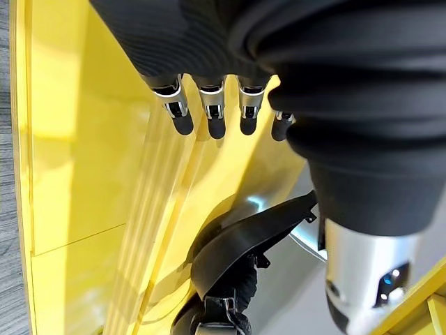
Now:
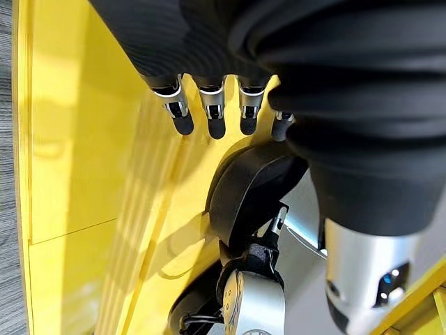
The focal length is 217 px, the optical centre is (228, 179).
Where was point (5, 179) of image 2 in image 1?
[6, 190]
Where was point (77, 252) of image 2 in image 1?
[80, 261]
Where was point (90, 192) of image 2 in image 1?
[92, 200]
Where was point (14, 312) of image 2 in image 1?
[17, 318]
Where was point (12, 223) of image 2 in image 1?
[13, 233]
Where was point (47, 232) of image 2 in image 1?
[49, 242]
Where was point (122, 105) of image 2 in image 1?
[123, 113]
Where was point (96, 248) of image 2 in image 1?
[98, 255]
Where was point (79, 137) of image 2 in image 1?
[80, 146]
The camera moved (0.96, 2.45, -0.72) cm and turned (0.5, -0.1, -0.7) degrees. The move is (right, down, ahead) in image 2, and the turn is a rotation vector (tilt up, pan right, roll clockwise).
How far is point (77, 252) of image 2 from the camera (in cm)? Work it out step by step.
Match in image 1: (80, 261)
Lens distortion: small
Without the rotation = (80, 261) rotated by (-0.5, 0.1, 0.7) degrees = (79, 261)
Parallax in y = 261 - 252 = 9 px, too small to triangulate
Estimated depth ≈ 70.6 cm
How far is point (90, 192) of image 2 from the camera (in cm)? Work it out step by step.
Match in image 1: (92, 200)
Lens distortion: small
Without the rotation = (92, 200) rotated by (-0.5, 0.1, 0.7) degrees = (92, 200)
Parallax in y = 200 - 192 = 8 px, too small to triangulate
Estimated depth ≈ 62.6 cm
